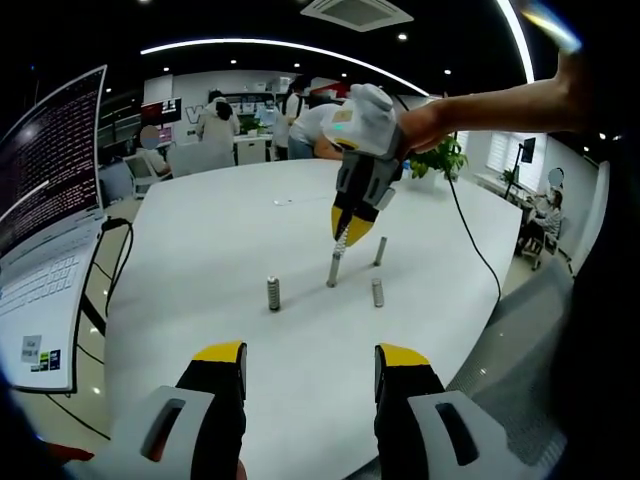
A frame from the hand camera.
Relative to the camera, the loose spring at [378, 292] sits at a depth of 32.2 cm.
The real-world distance between the loose spring at [378, 292] and the surface at [248, 162] is approximately 293.9 cm.
From where the picture was taken, the surface at [253, 93] is about 432.1 cm away.
In camera coordinates, the surface at [183, 208] has a depth of 55.7 cm.
The surface at [201, 248] is at a depth of 39.3 cm.
